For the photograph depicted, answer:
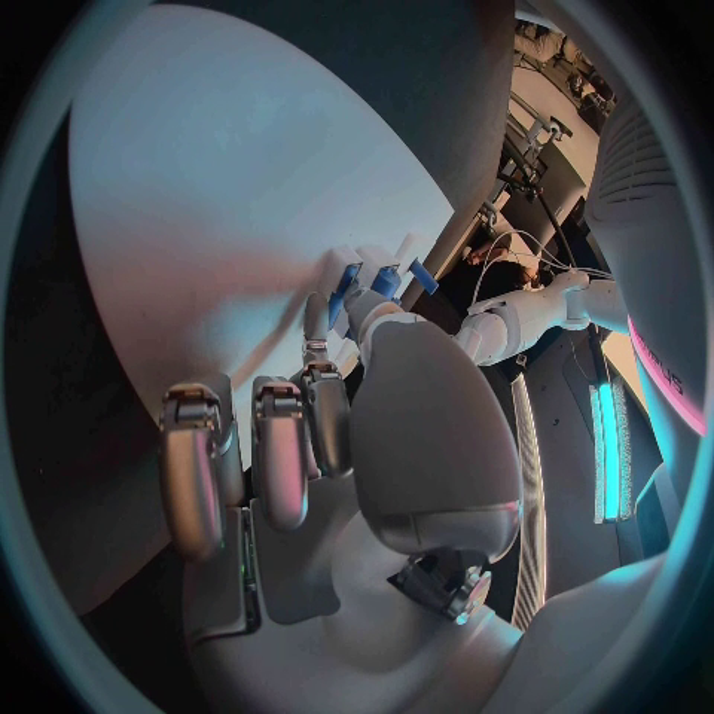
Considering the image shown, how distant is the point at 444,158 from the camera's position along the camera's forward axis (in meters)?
0.136

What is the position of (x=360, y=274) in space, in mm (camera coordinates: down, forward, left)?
(-45, 134, -6)

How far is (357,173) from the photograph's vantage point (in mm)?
83

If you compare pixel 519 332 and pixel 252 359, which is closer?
pixel 252 359

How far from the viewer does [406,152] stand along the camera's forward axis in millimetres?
97

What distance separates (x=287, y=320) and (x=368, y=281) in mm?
59

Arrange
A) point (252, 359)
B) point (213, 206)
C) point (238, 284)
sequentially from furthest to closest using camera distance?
point (252, 359) → point (238, 284) → point (213, 206)

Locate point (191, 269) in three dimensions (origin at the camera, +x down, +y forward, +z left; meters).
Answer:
(-0.023, 0.052, 0.053)

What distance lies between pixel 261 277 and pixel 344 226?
2.09 inches

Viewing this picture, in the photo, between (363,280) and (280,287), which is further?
(363,280)

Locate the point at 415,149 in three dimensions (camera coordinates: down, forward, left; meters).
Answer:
(-0.108, 0.101, -0.042)

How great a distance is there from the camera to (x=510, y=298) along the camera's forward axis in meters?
0.340

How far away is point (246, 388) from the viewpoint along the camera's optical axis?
133 mm

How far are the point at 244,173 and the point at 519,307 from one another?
481 mm

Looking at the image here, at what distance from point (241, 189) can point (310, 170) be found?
2.8 cm

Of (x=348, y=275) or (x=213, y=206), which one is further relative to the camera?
(x=348, y=275)

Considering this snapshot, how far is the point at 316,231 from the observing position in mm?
91

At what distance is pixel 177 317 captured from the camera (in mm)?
57

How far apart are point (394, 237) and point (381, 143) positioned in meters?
0.091

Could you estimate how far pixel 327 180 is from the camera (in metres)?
0.074

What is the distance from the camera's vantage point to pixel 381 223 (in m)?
0.133

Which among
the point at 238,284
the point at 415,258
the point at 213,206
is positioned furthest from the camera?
the point at 415,258

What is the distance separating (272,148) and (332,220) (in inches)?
1.92
